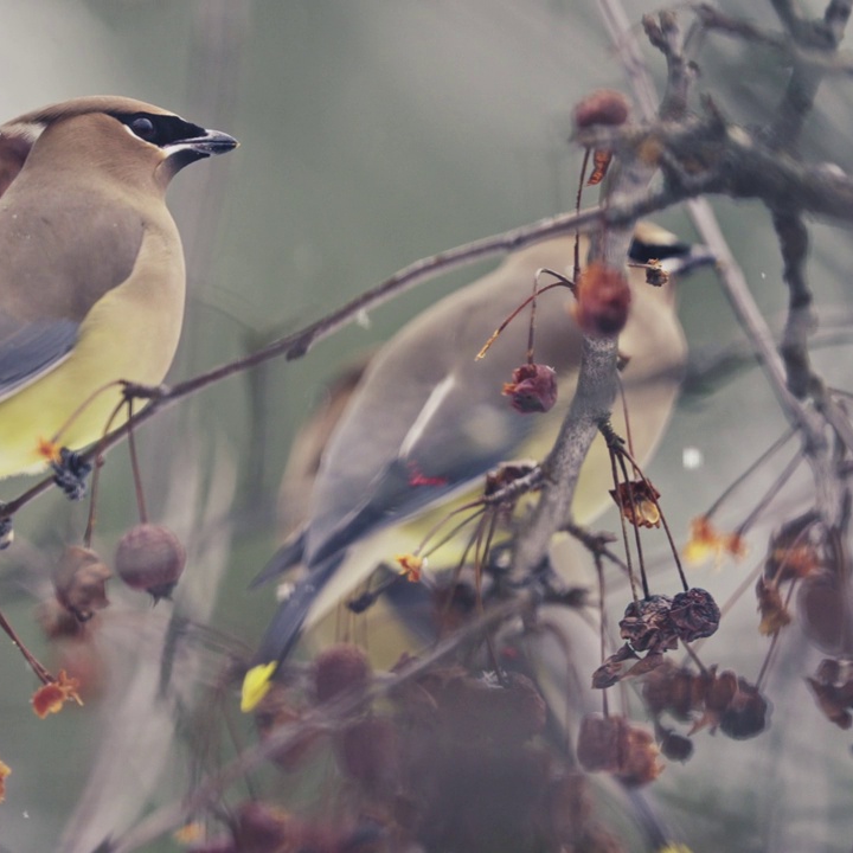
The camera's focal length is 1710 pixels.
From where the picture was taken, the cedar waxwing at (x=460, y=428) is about 40 cm away.
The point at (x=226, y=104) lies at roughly 42 cm from the camera.
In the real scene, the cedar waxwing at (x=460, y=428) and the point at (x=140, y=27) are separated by 13 cm, point to point.
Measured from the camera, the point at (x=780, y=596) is 38 cm away.
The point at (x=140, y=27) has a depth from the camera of 43 cm.
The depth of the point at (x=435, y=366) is 40 cm.
